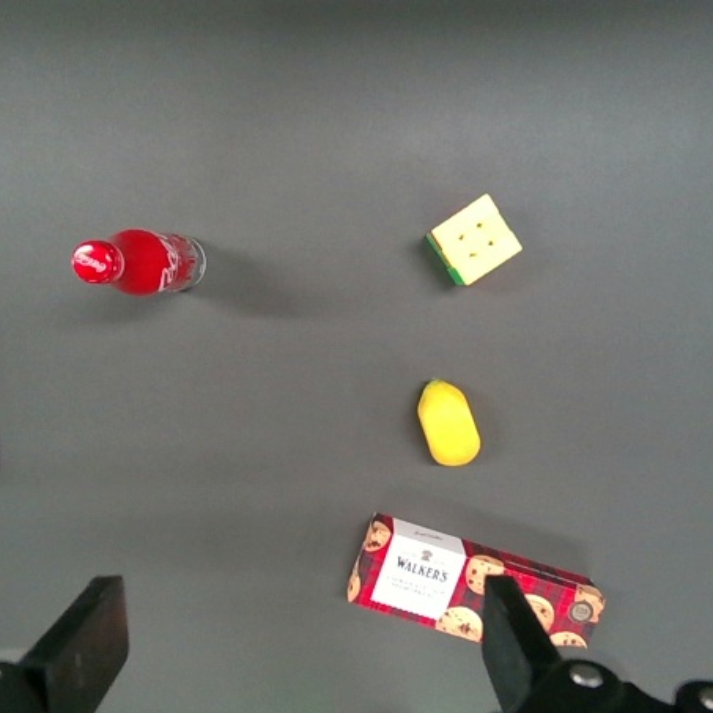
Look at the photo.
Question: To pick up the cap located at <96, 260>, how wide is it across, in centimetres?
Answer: Close to 3.1 centimetres.

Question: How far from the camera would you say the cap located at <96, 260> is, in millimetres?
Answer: Roughly 380 millimetres from the viewpoint.

